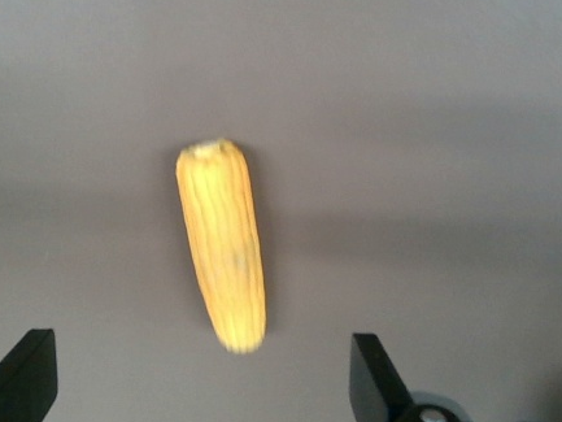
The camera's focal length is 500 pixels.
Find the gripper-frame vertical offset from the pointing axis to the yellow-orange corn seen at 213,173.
up by 3.3 centimeters
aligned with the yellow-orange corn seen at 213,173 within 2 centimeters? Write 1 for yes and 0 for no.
0
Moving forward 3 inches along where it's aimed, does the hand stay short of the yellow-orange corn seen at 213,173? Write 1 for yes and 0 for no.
1
